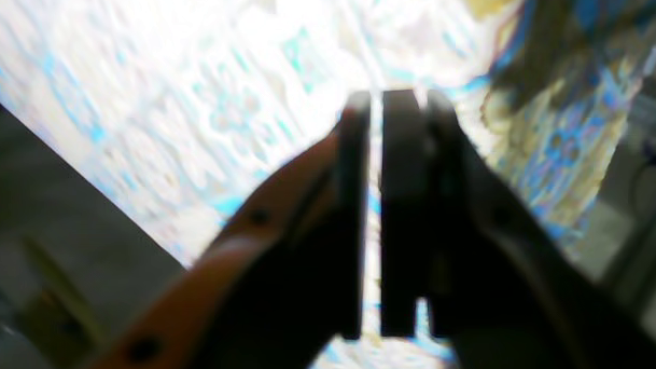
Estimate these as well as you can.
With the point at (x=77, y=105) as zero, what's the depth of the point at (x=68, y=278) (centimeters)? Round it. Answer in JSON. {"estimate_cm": 138}
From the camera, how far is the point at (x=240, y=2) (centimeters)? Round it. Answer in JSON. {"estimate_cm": 29}
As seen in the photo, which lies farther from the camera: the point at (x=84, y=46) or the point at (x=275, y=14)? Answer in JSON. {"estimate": "point at (x=84, y=46)"}
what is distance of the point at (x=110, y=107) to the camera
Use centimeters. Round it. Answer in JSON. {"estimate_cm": 50}
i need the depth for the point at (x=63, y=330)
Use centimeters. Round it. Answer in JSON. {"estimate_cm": 193}
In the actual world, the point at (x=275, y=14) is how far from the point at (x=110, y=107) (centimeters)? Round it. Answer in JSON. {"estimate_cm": 27}
